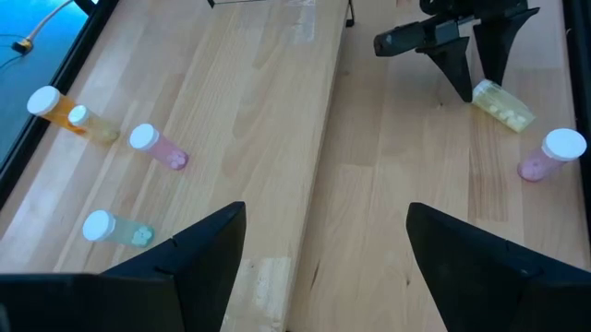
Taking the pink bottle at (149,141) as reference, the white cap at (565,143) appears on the right side in the photo.
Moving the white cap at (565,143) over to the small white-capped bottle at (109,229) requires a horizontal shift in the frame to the left.
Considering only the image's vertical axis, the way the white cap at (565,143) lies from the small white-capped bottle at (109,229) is up.
